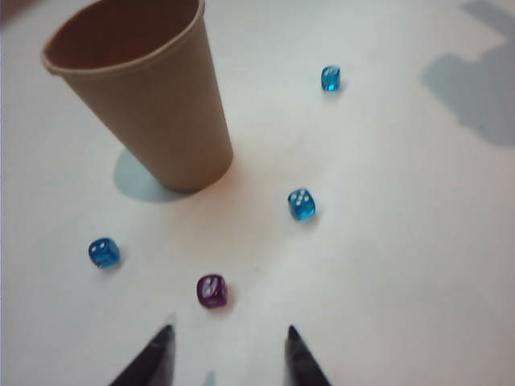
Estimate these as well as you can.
After the blue die near (x=105, y=252) and the purple die near (x=212, y=291) trade places, the purple die near (x=212, y=291) ends up on which side of where it started in the image, left or right?
left
If the gripper were lined up over the purple die near (x=212, y=291) but meant to reach the blue die near (x=105, y=252), which way should it shift in the image, left or right?
left
